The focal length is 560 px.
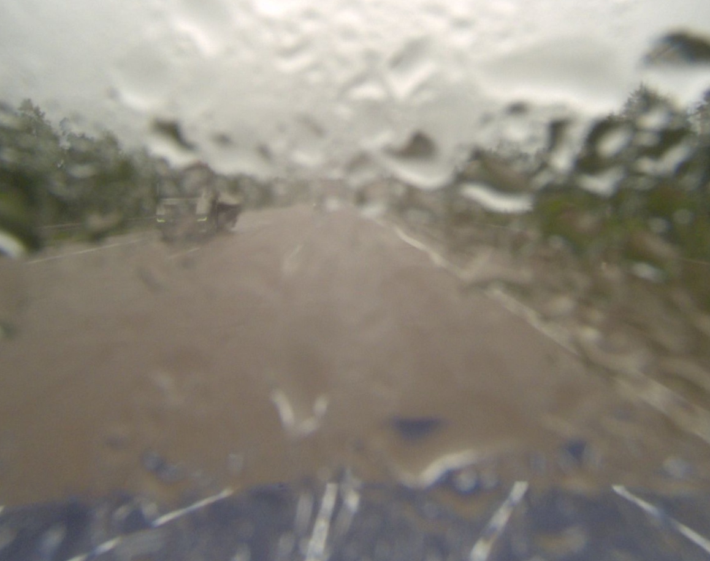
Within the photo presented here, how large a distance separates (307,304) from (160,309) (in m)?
2.33

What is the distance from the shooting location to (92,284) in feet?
37.9

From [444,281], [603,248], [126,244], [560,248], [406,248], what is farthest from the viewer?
[126,244]

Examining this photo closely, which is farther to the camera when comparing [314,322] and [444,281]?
[444,281]

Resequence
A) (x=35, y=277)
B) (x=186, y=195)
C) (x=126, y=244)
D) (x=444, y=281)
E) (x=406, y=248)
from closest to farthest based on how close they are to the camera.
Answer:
(x=444, y=281) → (x=35, y=277) → (x=406, y=248) → (x=126, y=244) → (x=186, y=195)

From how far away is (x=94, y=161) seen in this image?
2344 inches

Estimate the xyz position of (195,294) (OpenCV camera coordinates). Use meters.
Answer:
(-2.89, 0.20, 9.95)

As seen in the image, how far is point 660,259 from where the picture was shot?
686 cm

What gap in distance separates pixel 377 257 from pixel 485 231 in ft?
10.0

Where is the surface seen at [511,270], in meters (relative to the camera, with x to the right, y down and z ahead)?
(3.02, -0.27, 11.18)

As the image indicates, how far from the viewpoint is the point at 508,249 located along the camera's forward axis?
38.6 feet

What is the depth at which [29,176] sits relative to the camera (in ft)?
150

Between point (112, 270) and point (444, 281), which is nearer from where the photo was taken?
point (444, 281)

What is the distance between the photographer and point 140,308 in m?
8.77

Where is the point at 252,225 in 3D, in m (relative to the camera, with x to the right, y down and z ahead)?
(-6.13, -3.33, 32.28)

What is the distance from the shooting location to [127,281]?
12.0 m

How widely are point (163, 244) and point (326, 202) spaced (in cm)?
5633

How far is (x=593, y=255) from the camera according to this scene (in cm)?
785

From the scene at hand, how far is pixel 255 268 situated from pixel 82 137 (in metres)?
62.0

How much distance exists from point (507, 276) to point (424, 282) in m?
1.66

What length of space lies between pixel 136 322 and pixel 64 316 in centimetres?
136

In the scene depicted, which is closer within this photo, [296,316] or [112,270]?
[296,316]

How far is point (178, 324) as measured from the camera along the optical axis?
25.1ft
